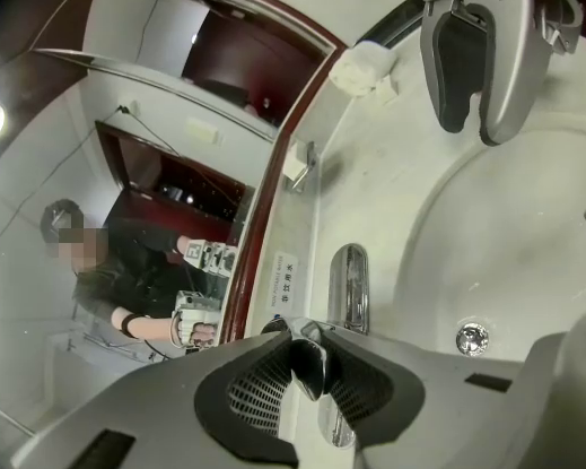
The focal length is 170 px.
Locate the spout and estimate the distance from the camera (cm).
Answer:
[350, 288], 21.1 cm

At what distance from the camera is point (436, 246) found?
183 mm

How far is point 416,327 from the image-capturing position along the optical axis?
166 mm

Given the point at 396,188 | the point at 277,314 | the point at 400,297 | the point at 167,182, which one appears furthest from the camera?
the point at 167,182

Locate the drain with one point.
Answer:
(472, 338)

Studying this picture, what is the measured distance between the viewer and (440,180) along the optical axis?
0.156 meters

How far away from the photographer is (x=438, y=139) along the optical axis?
16.8cm

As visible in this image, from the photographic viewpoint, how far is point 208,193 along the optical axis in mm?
1583

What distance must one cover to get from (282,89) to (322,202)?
112.5cm

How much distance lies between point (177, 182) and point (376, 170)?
1815mm

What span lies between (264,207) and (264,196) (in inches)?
0.95

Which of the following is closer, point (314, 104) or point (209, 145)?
point (314, 104)

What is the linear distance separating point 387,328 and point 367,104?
18.85 inches

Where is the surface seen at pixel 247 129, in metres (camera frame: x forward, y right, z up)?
(0.686, -0.202, 0.465)

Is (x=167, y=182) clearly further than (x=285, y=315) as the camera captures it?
Yes

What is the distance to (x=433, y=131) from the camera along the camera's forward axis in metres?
0.178

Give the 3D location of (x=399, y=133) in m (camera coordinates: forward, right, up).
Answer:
(0.235, 0.175, 0.172)

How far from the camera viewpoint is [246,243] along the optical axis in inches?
10.18

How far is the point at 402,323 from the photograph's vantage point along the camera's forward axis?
15.7cm
